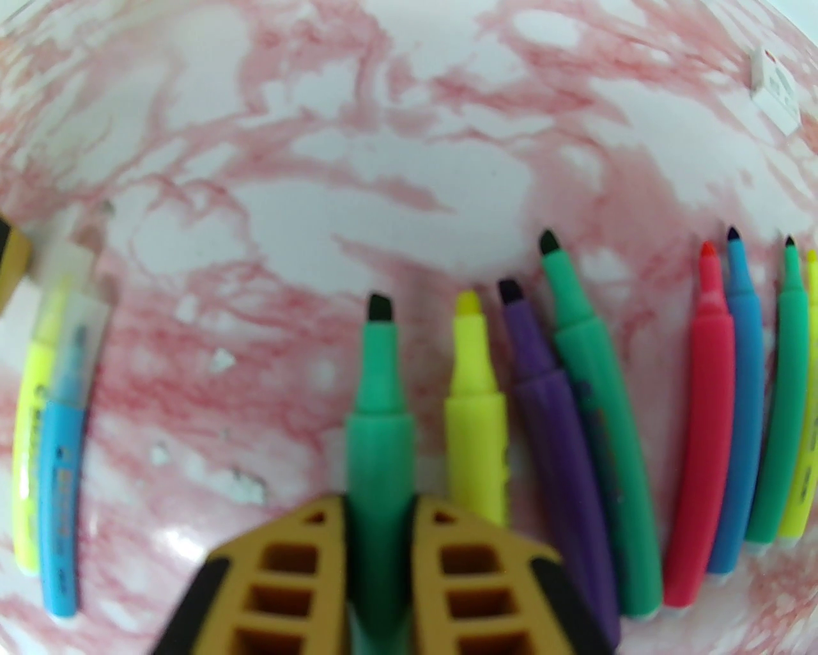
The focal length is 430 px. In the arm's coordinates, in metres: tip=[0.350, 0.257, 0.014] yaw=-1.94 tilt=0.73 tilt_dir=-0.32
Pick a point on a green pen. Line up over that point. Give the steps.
Green pen: at (377, 396)
Going straight down, the gripper lands at: (392, 521)
Offset right in the picture ~ -0.002 m
Offset up in the picture ~ 0.029 m
Picture right, in the arm's axes = (cos(yaw), sin(yaw)) = (cos(-1.94), sin(-1.94)) = (-0.361, -0.933)
Picture up, in the arm's axes = (-sin(yaw), cos(yaw)) = (0.933, -0.361)
Move = offset right * picture right + offset up * picture up = -0.002 * (-0.361, -0.933) + 0.029 * (0.933, -0.361) = (0.028, -0.009) m
Goal = tip + move = (0.350, 0.257) + (0.028, -0.009) = (0.378, 0.248) m
Length of the move = sqrt(0.028**2 + (-0.009)**2) = 0.029 m
Lined up before moving (within 0.02 m)? 0.029 >= 0.02, so no
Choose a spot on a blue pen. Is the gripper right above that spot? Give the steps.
Blue pen: at (64, 486)
Going straight down, the gripper lands at: (392, 521)
Offset right in the picture ~ -0.106 m
Offset up in the picture ~ -0.006 m, ignoring height (the point only appears above the landing spot because of the viewpoint)
Picture right, in the arm's axes = (cos(yaw), sin(yaw)) = (cos(-1.94), sin(-1.94)) = (-0.361, -0.933)
Picture up, in the arm's axes = (-sin(yaw), cos(yaw)) = (0.933, -0.361)
Move = offset right * picture right + offset up * picture up = -0.106 * (-0.361, -0.933) + (-0.006) * (0.933, -0.361) = (0.033, 0.101) m
Goal = tip + move = (0.350, 0.257) + (0.033, 0.101) = (0.383, 0.358) m
Length of the move = sqrt(0.033**2 + 0.101**2) = 0.106 m
Lined up (within 0.02 m)? 0.106 >= 0.02, so no
